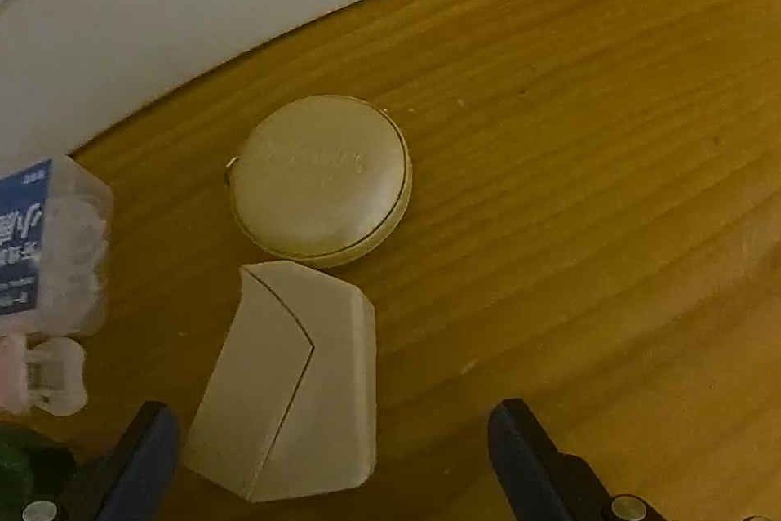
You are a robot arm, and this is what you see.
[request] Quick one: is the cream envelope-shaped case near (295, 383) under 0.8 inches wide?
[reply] no
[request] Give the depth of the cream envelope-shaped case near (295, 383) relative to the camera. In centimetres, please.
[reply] 11.7 centimetres
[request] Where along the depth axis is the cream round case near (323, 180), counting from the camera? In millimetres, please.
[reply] 138 millimetres
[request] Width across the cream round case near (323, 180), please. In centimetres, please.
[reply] 5.3 centimetres
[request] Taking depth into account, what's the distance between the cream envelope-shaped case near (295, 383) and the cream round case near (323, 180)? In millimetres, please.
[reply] 56 millimetres
